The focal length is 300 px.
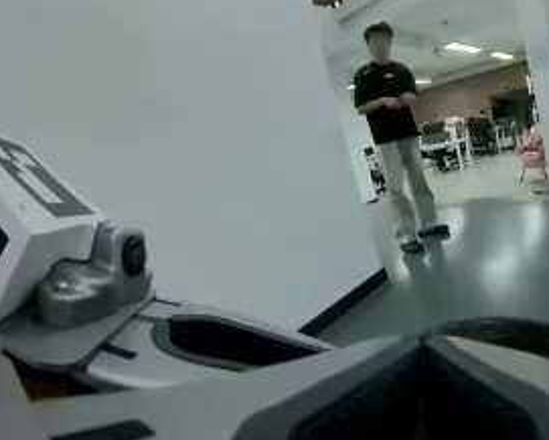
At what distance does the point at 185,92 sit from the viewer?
1416 millimetres

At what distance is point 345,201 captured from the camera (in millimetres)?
1883

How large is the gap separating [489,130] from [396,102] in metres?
4.874

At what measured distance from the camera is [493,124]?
5.045 metres

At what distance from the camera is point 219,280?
155.1 centimetres

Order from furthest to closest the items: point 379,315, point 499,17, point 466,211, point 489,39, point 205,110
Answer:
point 489,39 → point 499,17 → point 466,211 → point 379,315 → point 205,110

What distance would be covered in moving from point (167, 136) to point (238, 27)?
67.1 centimetres

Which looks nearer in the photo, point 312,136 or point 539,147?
point 312,136

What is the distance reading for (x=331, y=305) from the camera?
184.6 cm

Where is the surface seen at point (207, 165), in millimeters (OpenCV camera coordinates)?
(-312, -243, 1495)

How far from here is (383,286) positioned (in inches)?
78.04

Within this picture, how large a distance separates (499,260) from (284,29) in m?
1.972

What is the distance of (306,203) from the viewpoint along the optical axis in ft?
5.770

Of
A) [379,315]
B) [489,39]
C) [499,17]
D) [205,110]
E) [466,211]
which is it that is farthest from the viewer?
[489,39]

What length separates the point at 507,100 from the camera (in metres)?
4.655

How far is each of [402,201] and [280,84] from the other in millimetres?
1300

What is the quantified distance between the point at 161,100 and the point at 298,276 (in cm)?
110.0

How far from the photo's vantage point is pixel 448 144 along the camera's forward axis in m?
5.317

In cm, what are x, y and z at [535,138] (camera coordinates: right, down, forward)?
(373.4, -119.7, 323.9)

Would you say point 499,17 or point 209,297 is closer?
point 209,297

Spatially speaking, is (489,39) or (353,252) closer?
(353,252)

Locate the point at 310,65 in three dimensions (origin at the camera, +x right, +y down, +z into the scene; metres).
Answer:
(0.161, -0.913, 1.736)

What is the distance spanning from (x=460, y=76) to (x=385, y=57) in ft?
16.110
